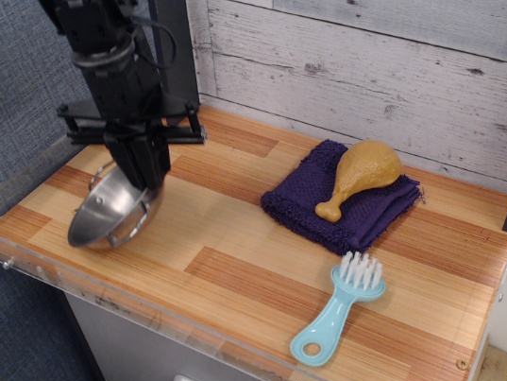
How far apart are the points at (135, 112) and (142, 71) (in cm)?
2.9
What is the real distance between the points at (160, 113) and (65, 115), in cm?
7.1
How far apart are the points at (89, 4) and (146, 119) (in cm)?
8.0
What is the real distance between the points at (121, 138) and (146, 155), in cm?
2.1
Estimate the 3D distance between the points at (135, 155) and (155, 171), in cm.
2.2
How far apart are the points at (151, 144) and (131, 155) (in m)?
0.029
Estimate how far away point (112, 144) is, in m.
0.397
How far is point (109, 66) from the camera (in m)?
0.348
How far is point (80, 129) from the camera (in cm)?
41.0
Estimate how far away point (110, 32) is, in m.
0.341
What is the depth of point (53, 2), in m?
0.340
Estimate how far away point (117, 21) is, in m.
0.348
